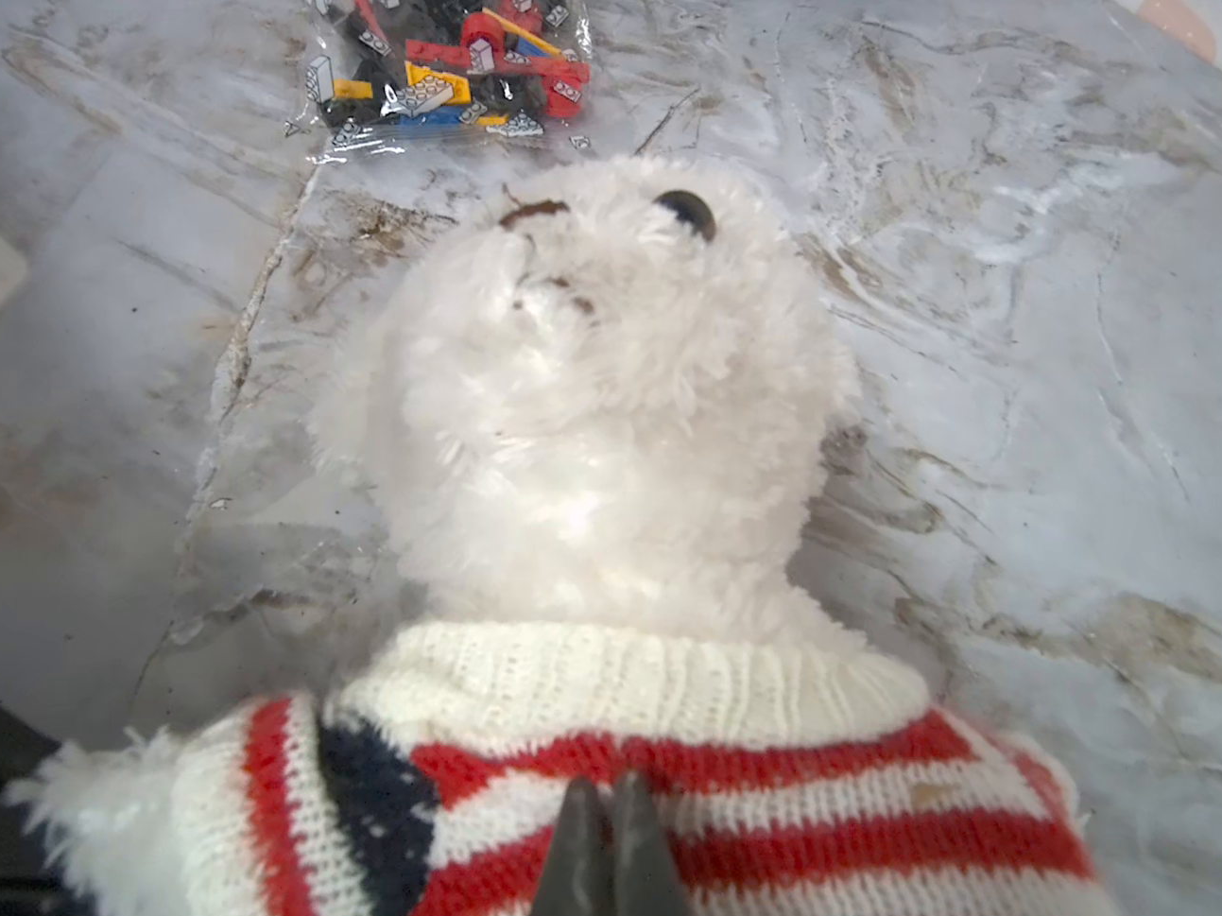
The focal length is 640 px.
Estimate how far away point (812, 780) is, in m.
0.094
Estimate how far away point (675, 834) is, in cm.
8.8
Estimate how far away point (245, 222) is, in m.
0.246
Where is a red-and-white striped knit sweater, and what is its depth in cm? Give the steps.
Position in the image: (877, 845)
Endpoints: (174, 822), (1074, 822)
Apparent size = 1074 − 174 = 900 px
Real size ≈ 13.8 cm
Distance = focal length × real size ÷ apparent size = 640 × 13.8 ÷ 900 = 9.8 cm
